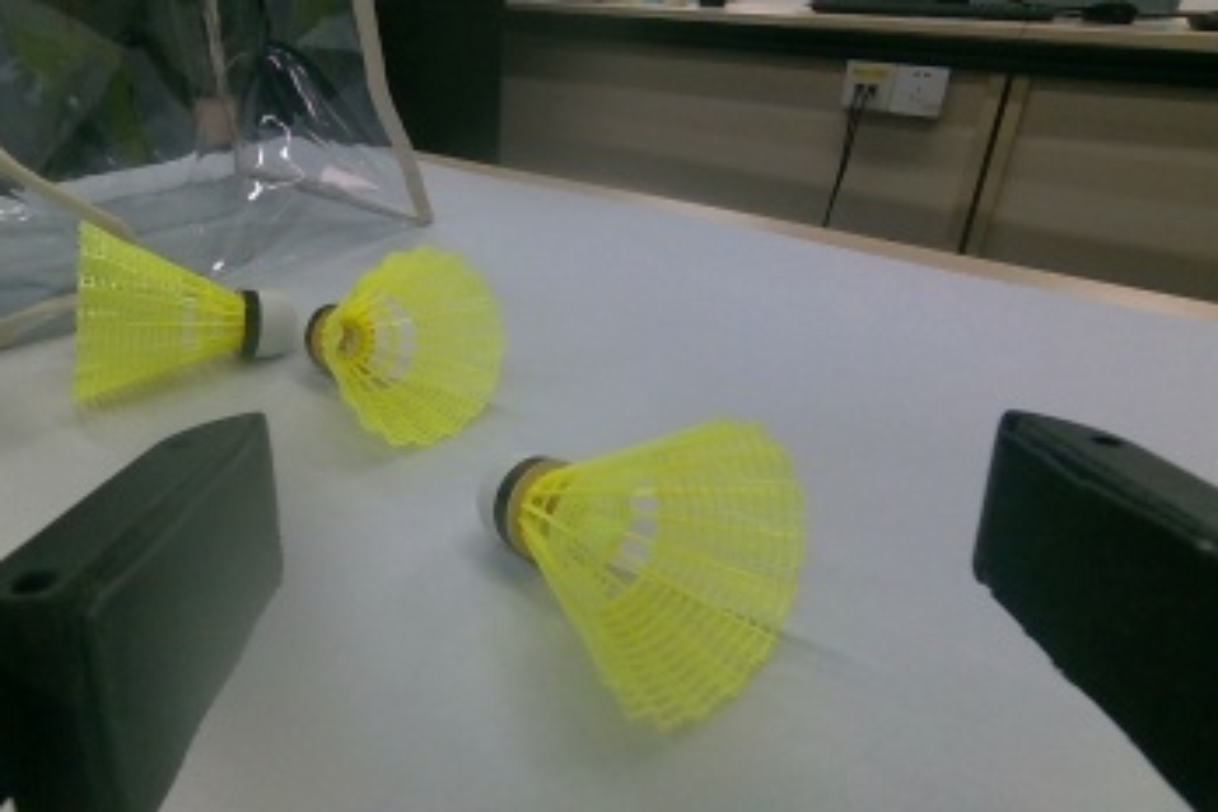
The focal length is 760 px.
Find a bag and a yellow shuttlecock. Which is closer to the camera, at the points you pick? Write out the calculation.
Bag: pixel (155, 103), depth ≈ 36.0 cm
Yellow shuttlecock: pixel (656, 526), depth ≈ 19.8 cm
Comparison: 19.8 < 36.0
Closer: yellow shuttlecock
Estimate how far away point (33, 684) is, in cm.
5.2
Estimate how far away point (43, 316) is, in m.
0.317
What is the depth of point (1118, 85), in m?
1.188
